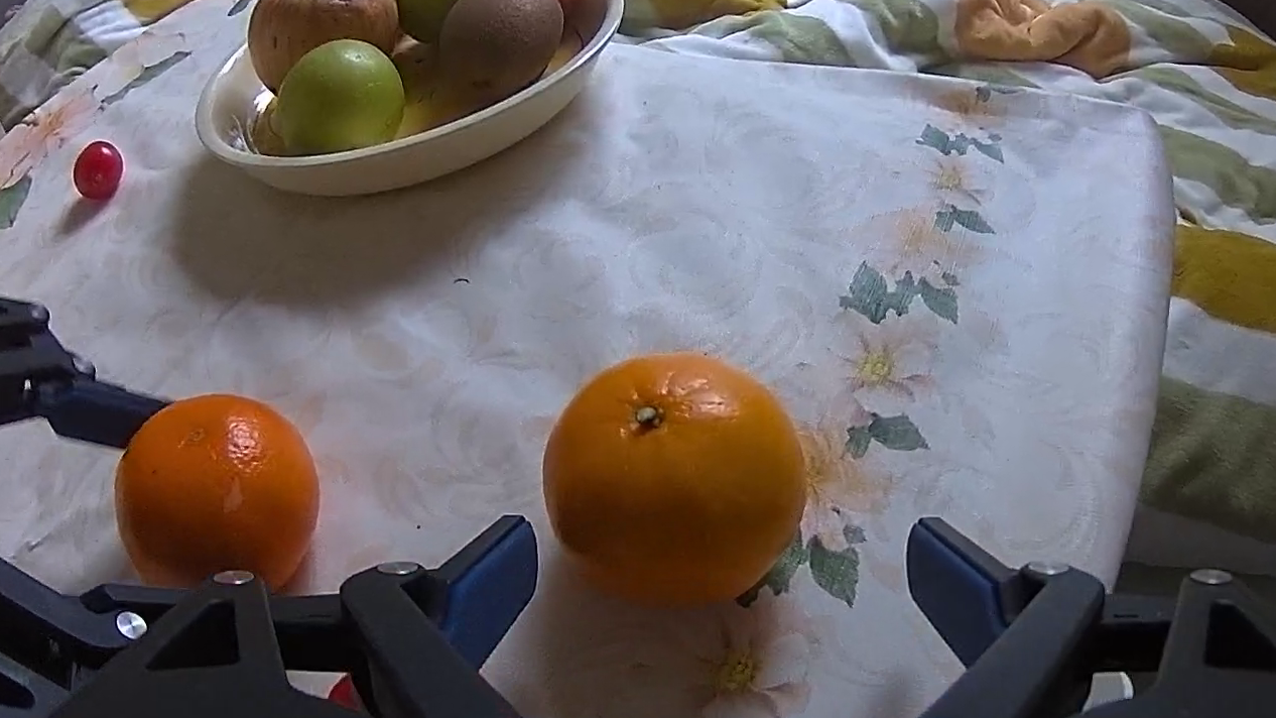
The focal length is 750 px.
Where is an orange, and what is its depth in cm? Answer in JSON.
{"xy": [675, 475], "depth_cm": 14.0}
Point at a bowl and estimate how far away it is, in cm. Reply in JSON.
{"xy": [233, 101], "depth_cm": 27.4}
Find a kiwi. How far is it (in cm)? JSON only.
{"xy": [502, 28], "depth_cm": 26.6}
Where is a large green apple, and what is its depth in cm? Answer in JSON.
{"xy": [340, 97], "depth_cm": 23.1}
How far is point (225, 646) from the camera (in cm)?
7.0
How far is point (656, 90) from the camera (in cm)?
30.1
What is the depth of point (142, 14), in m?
0.75
